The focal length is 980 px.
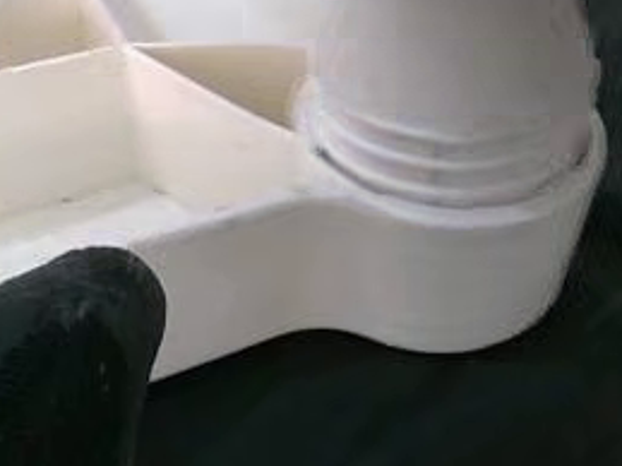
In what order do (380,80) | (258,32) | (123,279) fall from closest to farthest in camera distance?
1. (123,279)
2. (380,80)
3. (258,32)

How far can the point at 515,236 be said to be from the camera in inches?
6.34

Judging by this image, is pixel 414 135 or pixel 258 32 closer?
pixel 414 135

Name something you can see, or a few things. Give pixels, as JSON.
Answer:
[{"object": "screw thread", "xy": [443, 142]}]

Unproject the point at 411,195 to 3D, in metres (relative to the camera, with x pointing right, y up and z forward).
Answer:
(0.016, 0.006, 0.155)

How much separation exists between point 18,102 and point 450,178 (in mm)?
75

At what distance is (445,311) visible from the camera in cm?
17.2

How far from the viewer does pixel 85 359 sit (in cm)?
8.3

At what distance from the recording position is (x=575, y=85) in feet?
0.503

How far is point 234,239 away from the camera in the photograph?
0.503ft

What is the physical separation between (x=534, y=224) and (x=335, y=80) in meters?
0.041

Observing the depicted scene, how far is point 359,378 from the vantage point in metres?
0.180

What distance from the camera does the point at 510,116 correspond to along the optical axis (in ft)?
0.485

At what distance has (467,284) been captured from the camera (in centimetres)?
16.7

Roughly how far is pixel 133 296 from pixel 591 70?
3.86 inches

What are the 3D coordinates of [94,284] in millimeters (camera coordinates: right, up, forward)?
(-19, -4, 89)

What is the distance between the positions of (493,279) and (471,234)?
14 mm
